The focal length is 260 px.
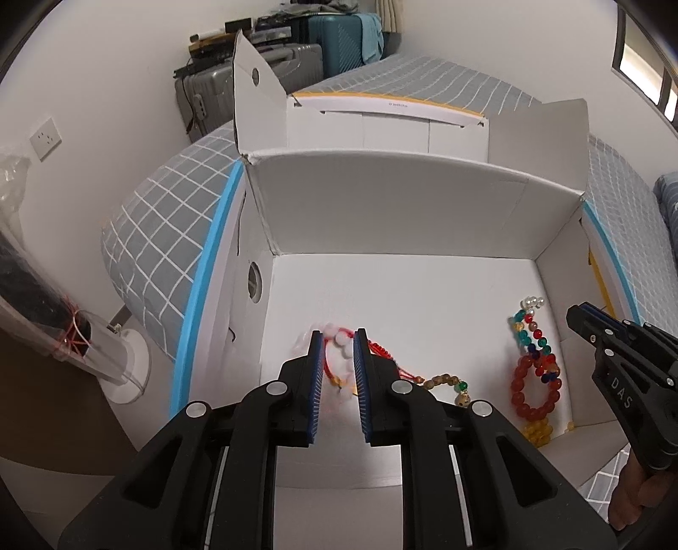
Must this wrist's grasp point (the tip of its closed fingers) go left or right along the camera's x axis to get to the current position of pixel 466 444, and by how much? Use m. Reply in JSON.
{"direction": "right", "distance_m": 0.036}

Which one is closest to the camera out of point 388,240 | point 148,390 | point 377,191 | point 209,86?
point 377,191

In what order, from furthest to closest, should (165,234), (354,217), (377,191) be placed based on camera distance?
(165,234) → (354,217) → (377,191)

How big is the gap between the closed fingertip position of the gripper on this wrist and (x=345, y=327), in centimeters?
9.7

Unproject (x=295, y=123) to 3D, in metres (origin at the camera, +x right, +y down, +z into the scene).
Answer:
(-0.065, -0.239, 0.349)

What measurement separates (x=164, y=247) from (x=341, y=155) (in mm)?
250

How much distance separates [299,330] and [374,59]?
3.775 feet

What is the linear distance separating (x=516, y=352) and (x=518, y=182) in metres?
0.164

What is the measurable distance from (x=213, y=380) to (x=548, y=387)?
29.7 cm

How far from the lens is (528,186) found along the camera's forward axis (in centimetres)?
17.8

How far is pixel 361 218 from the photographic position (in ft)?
0.735

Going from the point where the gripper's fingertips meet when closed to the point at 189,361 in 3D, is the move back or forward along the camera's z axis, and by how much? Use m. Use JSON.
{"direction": "back", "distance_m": 0.033}

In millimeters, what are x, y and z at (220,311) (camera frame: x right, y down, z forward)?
(-63, 18, 129)

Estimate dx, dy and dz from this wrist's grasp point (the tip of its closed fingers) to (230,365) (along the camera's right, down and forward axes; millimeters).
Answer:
(-66, 20, 14)

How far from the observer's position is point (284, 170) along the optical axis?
17.8cm

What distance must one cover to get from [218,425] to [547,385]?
291mm

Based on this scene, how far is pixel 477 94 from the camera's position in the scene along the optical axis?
647 millimetres

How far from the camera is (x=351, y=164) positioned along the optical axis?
176mm

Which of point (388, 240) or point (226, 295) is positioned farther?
point (388, 240)

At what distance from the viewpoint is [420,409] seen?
62mm

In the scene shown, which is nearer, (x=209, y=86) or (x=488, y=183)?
(x=488, y=183)

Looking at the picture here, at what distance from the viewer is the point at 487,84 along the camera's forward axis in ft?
2.231

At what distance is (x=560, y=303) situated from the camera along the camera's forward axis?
0.718ft

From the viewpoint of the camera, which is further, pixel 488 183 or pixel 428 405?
pixel 488 183

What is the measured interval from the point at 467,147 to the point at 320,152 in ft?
1.080

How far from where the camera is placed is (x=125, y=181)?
0.577 metres

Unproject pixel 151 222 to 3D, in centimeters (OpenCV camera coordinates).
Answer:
(-26.5, -7.9, 29.8)
